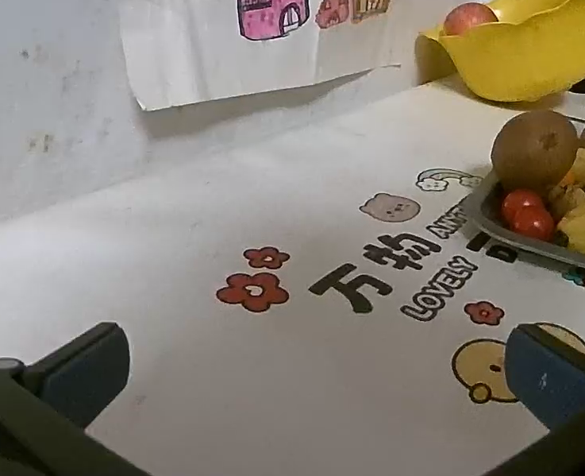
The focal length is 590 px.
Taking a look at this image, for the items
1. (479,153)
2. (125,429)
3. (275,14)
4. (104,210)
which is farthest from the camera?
(479,153)

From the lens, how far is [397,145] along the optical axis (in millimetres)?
453

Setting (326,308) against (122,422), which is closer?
(122,422)

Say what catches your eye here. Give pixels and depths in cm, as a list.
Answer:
- white printed tablecloth (152,350): 22.4 cm
- yellow bowl (522,40): 50.3 cm

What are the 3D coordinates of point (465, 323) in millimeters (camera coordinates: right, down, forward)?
(76, 39, 253)

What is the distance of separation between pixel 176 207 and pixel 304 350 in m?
0.14

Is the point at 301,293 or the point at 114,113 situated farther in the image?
the point at 114,113

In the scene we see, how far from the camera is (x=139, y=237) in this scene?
0.979 feet

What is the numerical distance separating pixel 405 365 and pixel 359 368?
0.02m

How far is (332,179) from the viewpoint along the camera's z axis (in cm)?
38.3

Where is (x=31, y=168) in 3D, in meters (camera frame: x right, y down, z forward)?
(-0.144, -0.036, 0.301)

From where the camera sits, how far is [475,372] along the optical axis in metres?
0.22

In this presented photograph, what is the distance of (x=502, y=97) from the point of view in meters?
0.57

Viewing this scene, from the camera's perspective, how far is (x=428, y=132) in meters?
0.49

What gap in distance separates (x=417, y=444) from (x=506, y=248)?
16.1 cm

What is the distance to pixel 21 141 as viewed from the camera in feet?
0.95

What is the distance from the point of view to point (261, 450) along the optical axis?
185 millimetres

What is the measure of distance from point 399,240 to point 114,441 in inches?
7.52
